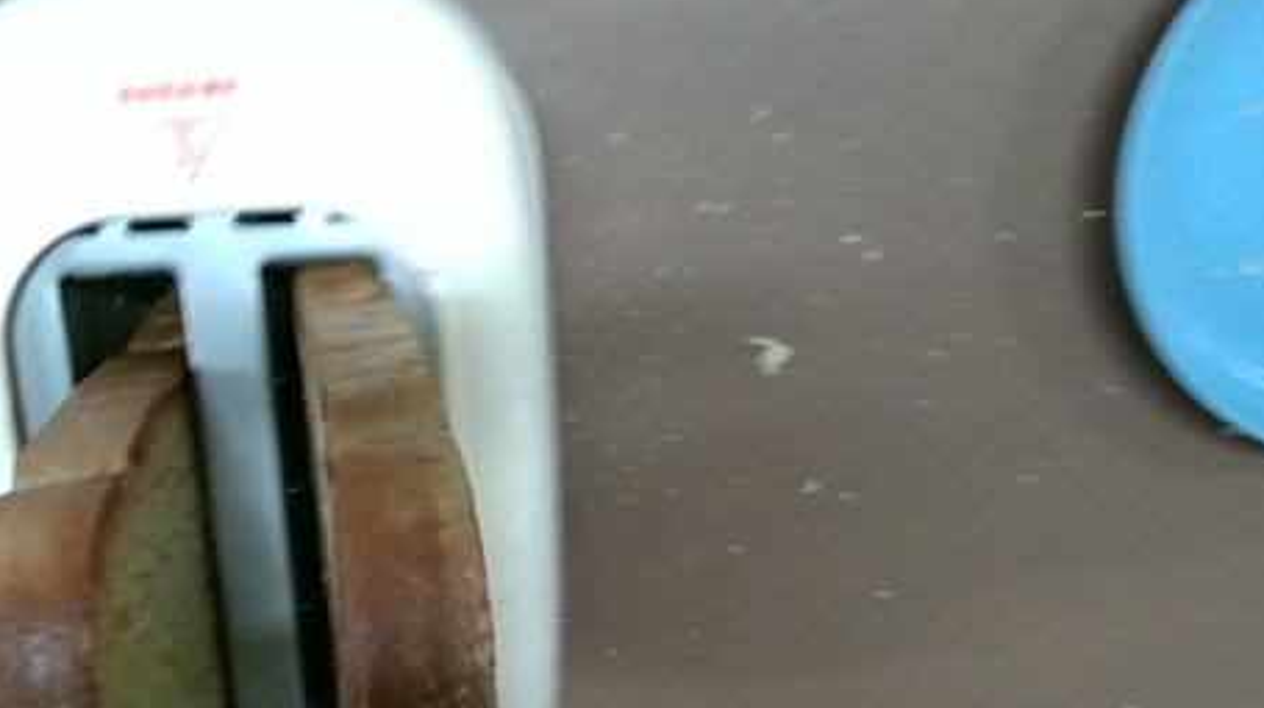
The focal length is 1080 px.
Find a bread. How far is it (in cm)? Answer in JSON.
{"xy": [393, 490], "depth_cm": 13.6}
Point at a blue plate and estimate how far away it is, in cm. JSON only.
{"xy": [1245, 162], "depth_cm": 35.8}
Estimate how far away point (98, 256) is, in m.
0.22
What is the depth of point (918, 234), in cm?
37.1
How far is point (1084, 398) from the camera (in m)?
0.38
